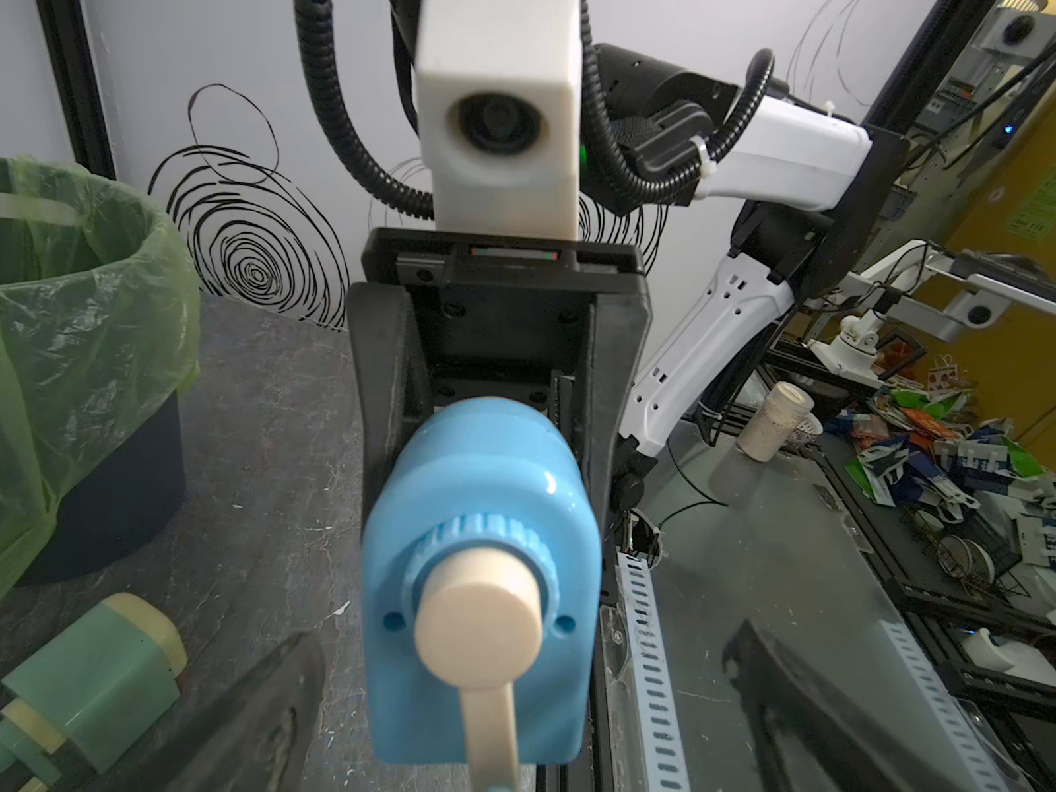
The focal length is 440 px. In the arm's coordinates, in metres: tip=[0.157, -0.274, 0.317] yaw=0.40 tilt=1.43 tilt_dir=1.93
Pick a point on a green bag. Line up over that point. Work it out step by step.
Green bag: pixel (48, 287)
Going straight down, the gripper lands at: (526, 651)
Gap right in the picture: about -0.246 m
Gap up in the picture: about 0.176 m
Picture right, in the arm's axes = (cos(yaw), sin(yaw)) = (cos(0.40), sin(0.40)) = (0.921, 0.389)
Picture up, in the arm's axes = (-sin(yaw), cos(yaw)) = (-0.389, 0.921)
Move = gap right * picture right + gap up * picture up = -0.246 * (0.921, 0.389) + 0.176 * (-0.389, 0.921) = (-0.295, 0.066) m
Target = tip + move = (0.157, -0.274) + (-0.295, 0.066) = (-0.138, -0.208) m
Length of the move = sqrt((-0.295)^2 + 0.066^2) = 0.302 m
Lined up already (within 0.02 m)? 0.302 >= 0.02, so no
